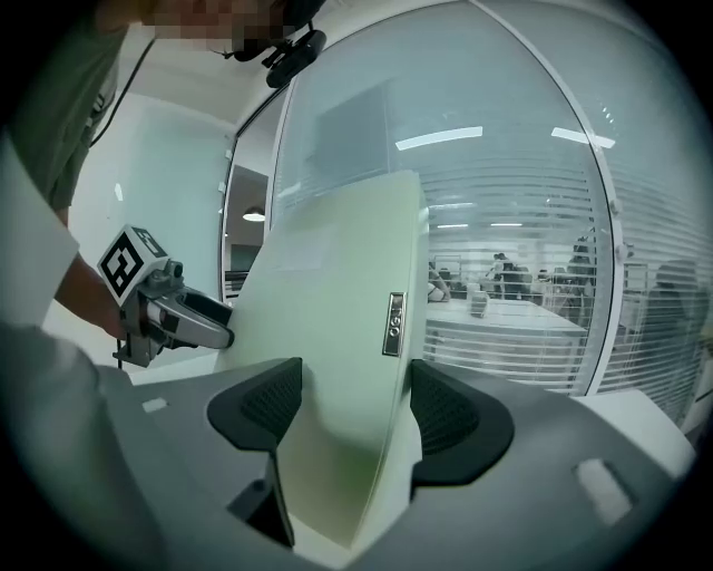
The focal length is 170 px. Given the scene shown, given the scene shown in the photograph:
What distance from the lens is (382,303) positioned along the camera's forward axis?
0.096 metres

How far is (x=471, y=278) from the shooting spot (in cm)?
32.2

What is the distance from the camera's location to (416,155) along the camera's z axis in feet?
1.186

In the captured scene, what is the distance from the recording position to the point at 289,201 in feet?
2.015

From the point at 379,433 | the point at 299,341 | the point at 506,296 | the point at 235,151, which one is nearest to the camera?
the point at 379,433

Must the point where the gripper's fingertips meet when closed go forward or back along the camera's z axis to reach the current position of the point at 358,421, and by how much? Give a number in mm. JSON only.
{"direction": "back", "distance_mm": 35}

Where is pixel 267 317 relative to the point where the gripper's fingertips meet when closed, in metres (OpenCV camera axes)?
(-0.064, -0.023, 0.015)

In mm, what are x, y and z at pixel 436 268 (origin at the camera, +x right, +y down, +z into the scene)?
(179, -25, 364)

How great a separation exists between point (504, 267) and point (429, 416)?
1.185 feet

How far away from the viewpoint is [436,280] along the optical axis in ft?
1.196

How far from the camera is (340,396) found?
8.1 centimetres

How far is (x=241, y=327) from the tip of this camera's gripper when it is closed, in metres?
0.105

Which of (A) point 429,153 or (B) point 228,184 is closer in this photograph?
(A) point 429,153

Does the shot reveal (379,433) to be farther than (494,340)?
No

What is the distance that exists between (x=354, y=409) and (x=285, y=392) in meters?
0.037

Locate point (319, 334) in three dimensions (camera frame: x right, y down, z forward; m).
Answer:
(-0.024, 0.034, 0.100)

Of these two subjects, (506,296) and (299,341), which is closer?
(299,341)

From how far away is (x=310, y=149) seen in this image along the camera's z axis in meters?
0.546

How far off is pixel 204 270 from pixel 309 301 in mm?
1481

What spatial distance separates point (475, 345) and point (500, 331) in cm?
6.3

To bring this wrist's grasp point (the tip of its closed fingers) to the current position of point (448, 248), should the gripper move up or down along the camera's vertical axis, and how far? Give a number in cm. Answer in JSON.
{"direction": "up", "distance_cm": 12.2}

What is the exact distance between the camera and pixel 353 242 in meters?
0.115

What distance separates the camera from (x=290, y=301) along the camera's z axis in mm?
117

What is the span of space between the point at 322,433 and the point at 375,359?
2.19 inches

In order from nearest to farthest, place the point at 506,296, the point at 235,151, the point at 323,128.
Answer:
the point at 506,296, the point at 323,128, the point at 235,151

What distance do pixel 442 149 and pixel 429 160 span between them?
0.043 m

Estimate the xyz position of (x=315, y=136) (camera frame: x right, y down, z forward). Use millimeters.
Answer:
(-163, -554, 528)
